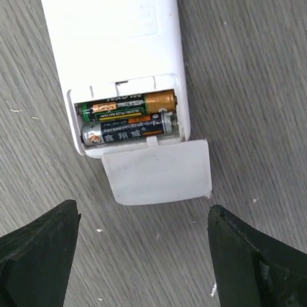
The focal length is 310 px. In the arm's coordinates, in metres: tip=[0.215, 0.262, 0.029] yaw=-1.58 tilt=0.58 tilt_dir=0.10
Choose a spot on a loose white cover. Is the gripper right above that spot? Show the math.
Loose white cover: at (158, 173)
Going straight down, the gripper lands at: (143, 200)
Gap right in the image ≈ 0.008 m
Gap up in the image ≈ 0.016 m
Image right, in the arm's axes = (cos(yaw), sin(yaw)) = (cos(-1.58), sin(-1.58)) = (-0.009, -1.000)
Image up, in the arm's axes = (-sin(yaw), cos(yaw)) = (1.000, -0.009)
Move = gap right · image right + gap up · image up = 0.008 · (-0.009, -1.000) + 0.016 · (1.000, -0.009) = (0.016, -0.008) m
Goal = tip + move = (0.215, 0.262) + (0.016, -0.008) = (0.231, 0.254) m
Distance to move = √(0.016² + (-0.008)²) = 0.018 m
Lined up (within 0.02 m)? 0.018 < 0.02, so yes
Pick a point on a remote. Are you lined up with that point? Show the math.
Remote: at (113, 39)
Going straight down, the gripper lands at: (143, 200)
Gap right in the image ≈ -0.011 m
Gap up in the image ≈ 0.075 m
Image right, in the arm's axes = (cos(yaw), sin(yaw)) = (cos(-1.58), sin(-1.58)) = (-0.009, -1.000)
Image up, in the arm's axes = (-sin(yaw), cos(yaw)) = (1.000, -0.009)
Move = gap right · image right + gap up · image up = -0.011 · (-0.009, -1.000) + 0.075 · (1.000, -0.009) = (0.075, 0.010) m
Goal = tip + move = (0.215, 0.262) + (0.075, 0.010) = (0.290, 0.272) m
Distance to move = √(0.075² + 0.010²) = 0.076 m
Lined up (within 0.02 m)? 0.076 ≥ 0.02, so no
